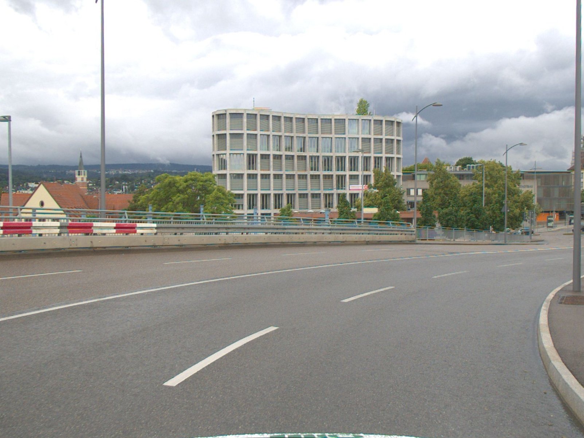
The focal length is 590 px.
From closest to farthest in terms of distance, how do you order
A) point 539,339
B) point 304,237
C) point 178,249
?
point 539,339, point 178,249, point 304,237

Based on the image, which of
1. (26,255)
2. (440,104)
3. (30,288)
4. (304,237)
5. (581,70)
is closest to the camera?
(30,288)

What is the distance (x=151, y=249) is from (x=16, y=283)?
8.93m

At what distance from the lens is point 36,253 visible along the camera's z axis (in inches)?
632

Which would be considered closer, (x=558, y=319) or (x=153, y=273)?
(x=558, y=319)

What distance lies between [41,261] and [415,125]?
2851 cm

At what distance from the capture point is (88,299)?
9400 millimetres

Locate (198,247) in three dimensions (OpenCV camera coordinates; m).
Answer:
(-3.50, 1.01, 21.97)

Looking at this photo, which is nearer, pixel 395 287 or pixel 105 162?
pixel 395 287

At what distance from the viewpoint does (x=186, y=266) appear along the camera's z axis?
15.4 metres

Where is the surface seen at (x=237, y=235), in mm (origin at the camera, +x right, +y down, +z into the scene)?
(-2251, 672, 24191)

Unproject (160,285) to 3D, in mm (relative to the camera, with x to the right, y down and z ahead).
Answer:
(-2587, 1250, 11519)

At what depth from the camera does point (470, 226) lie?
5569cm

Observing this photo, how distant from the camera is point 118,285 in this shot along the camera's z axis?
11.3 meters

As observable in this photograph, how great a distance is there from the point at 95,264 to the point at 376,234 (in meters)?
21.4

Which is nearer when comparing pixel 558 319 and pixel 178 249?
pixel 558 319

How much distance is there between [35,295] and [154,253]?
9805 mm

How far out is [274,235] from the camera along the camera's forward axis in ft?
86.4

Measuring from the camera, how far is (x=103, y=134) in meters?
19.1

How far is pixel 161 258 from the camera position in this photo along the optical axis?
17.5 metres

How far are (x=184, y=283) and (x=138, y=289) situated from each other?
1395mm

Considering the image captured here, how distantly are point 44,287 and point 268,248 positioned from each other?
14568mm

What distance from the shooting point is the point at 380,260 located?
786 inches
